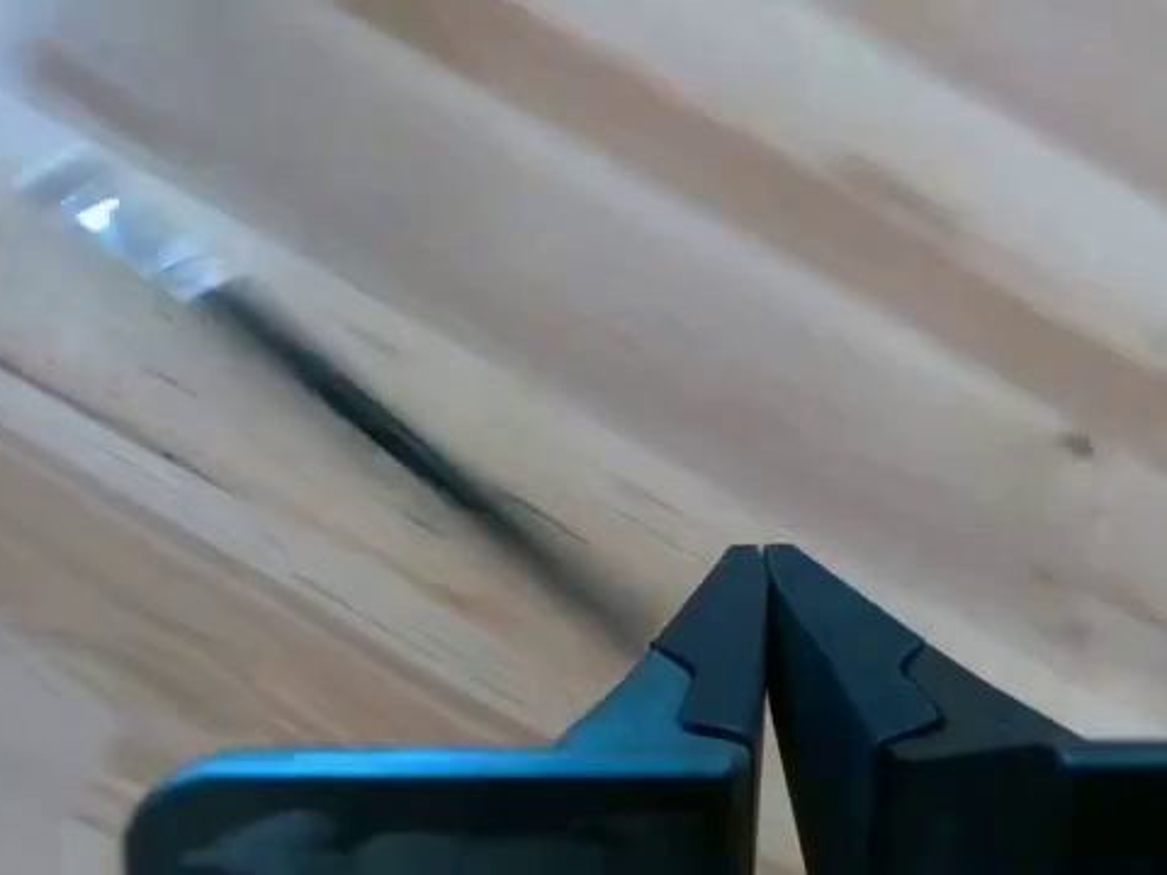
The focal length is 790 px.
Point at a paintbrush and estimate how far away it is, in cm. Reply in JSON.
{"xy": [76, 190], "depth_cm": 14.8}
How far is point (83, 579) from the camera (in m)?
0.151
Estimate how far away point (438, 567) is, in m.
0.151
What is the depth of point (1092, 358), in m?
0.150
